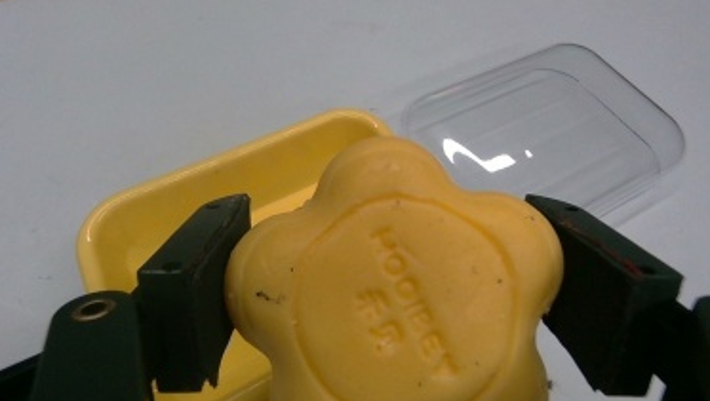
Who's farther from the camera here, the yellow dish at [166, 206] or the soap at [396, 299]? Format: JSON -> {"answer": "yellow dish"}
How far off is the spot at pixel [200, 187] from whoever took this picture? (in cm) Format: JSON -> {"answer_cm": 16.4}
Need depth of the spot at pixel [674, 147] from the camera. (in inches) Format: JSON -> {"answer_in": 9.2}
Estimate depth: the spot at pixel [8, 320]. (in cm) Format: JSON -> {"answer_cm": 16.1}
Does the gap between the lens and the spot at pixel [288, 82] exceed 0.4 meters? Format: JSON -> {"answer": false}
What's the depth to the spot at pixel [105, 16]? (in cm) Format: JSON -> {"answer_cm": 25.3}
